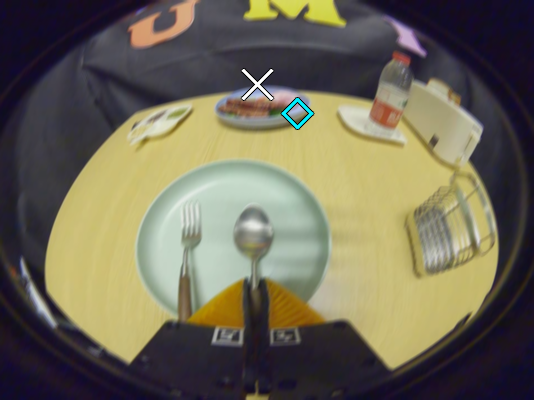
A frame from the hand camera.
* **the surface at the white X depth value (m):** 0.503
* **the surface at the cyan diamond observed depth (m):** 0.285
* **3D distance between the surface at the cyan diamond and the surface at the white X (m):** 0.373
